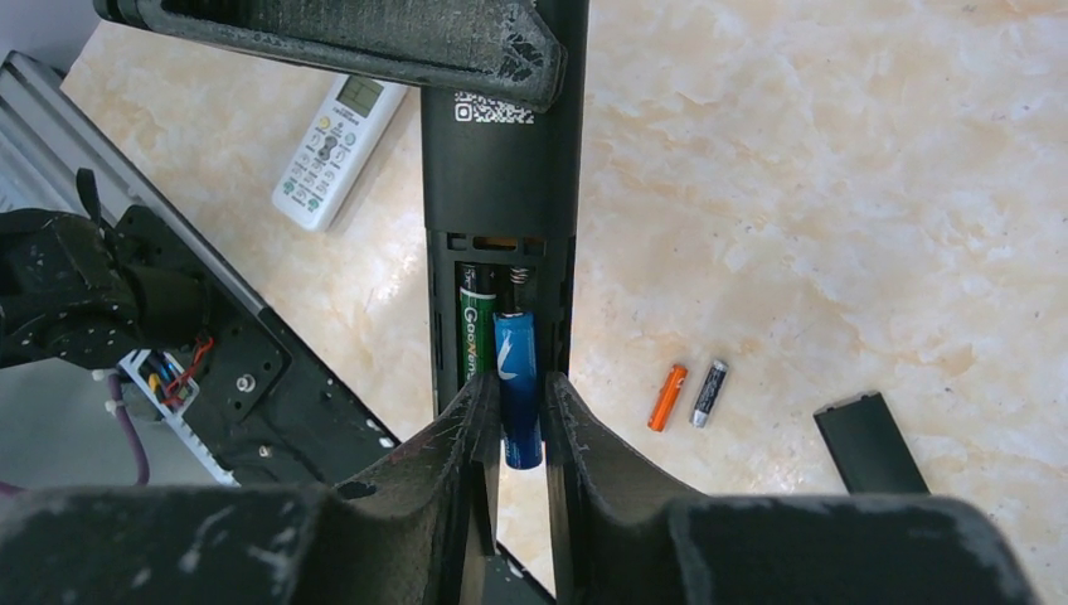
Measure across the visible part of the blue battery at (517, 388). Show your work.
Actual size ~ 4.1 cm
Opposite edges: (513, 313), (523, 469)
Size in pixels = sqrt((523 - 513)**2 + (469 - 313)**2) = 156 px
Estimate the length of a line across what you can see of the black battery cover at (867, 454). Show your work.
Actual size ~ 4.0 cm
Opposite edges: (838, 469), (902, 437)
Size in pixels = sqrt((902 - 838)**2 + (469 - 437)**2) = 72 px
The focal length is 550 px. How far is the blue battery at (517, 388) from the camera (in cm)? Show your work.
Depth = focal length * actual size / size in pixels = 550 * 4.1 / 156 = 14.5 cm
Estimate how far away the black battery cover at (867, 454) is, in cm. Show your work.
Depth = focal length * actual size / size in pixels = 550 * 4.0 / 72 = 30.6 cm
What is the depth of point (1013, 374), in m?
0.302
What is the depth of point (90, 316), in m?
0.319
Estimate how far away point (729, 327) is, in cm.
33.9
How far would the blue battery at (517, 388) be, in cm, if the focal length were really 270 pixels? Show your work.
Depth = focal length * actual size / size in pixels = 270 * 4.1 / 156 = 7.1 cm
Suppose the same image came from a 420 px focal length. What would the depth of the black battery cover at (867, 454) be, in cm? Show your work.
Depth = focal length * actual size / size in pixels = 420 * 4.0 / 72 = 23.3 cm
